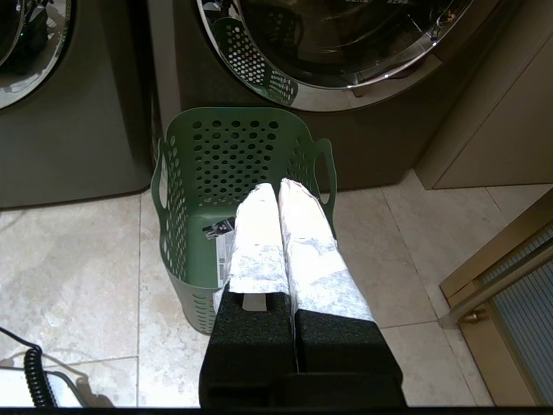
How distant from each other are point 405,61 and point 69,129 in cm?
68.4

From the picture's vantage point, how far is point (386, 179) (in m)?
1.046

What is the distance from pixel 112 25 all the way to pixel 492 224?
104.8 centimetres

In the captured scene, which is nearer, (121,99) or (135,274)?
(121,99)

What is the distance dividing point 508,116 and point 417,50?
32.0 cm

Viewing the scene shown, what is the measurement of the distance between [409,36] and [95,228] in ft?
2.681

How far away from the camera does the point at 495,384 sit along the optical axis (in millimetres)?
785

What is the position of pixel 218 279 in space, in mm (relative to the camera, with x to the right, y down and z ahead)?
(-137, 168, 856)

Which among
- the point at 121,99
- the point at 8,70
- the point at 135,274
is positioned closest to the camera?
the point at 8,70

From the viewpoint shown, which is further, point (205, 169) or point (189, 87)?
point (205, 169)

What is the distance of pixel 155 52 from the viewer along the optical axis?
2.116ft

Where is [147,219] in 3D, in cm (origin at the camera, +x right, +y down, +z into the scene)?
(-33.0, 3.2, 91.8)

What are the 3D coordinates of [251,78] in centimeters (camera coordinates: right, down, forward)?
(-4.8, -23.9, 68.2)

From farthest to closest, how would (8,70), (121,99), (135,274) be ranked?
1. (135,274)
2. (121,99)
3. (8,70)

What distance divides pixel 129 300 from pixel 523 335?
2.592 feet

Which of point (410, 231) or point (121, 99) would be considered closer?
point (121, 99)

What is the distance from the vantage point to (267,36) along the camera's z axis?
641 millimetres

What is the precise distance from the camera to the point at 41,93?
0.648m

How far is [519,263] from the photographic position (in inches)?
25.07

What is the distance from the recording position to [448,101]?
0.852 m

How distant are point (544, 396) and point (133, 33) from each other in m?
0.984

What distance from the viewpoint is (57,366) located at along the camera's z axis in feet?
2.268

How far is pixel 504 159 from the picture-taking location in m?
1.020
